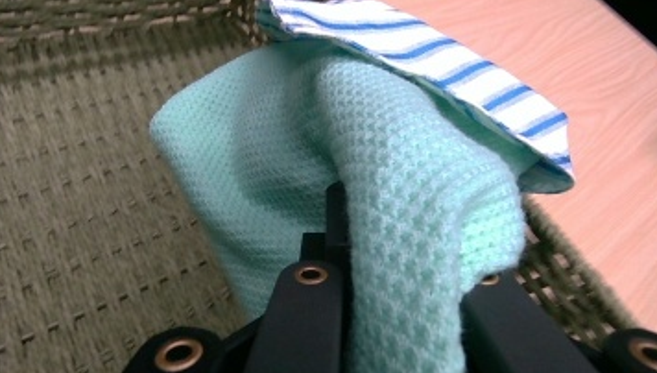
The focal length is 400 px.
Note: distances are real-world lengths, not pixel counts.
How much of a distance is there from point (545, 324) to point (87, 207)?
235 millimetres

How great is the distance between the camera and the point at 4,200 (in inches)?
8.41

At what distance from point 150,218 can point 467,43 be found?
14.04 inches

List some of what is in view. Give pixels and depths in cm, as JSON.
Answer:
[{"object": "waffle-knit fabric", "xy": [388, 242], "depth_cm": 7.1}]

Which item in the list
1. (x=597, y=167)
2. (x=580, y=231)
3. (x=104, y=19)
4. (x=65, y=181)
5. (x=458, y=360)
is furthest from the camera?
(x=597, y=167)

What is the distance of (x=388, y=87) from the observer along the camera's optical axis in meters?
0.092

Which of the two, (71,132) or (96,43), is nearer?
(71,132)

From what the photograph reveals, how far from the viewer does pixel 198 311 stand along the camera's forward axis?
212 mm

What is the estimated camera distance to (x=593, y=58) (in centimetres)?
48.2

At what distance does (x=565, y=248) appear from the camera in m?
0.152

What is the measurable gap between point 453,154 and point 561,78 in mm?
443

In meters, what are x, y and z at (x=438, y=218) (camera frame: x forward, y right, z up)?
(0.071, 0.019, -0.006)

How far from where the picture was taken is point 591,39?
50.5cm

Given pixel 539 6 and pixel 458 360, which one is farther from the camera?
pixel 539 6

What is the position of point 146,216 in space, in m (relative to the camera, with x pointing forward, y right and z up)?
(0.230, -0.104, -0.017)

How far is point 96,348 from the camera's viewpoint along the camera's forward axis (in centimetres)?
19.1

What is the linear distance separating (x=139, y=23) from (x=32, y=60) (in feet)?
0.243

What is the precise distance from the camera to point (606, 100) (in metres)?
0.439
